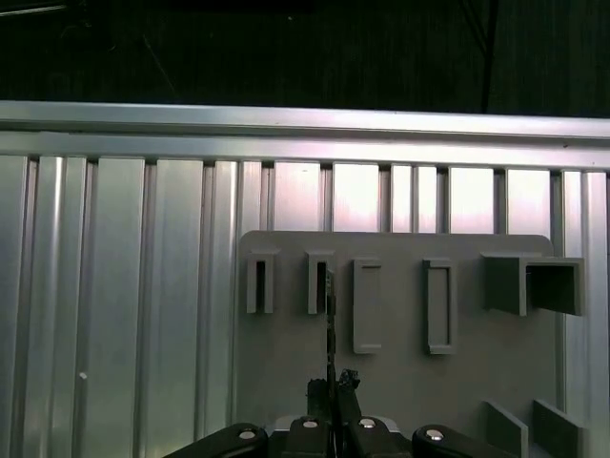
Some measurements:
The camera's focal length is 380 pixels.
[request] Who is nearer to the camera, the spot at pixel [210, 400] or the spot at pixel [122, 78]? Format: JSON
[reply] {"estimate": "spot at pixel [210, 400]"}
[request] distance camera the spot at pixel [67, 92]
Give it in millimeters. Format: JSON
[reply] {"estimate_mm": 1051}
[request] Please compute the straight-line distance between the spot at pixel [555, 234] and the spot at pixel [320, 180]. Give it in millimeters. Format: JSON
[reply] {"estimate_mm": 165}
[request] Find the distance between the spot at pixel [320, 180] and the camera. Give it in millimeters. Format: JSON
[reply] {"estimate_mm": 256}
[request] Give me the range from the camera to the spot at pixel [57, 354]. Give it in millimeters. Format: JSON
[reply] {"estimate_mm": 244}
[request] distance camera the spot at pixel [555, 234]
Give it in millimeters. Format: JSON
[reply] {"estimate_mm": 257}
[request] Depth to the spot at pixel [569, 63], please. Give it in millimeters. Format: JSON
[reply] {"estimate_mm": 1083}
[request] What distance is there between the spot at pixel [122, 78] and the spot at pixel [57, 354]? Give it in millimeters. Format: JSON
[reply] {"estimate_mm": 1024}
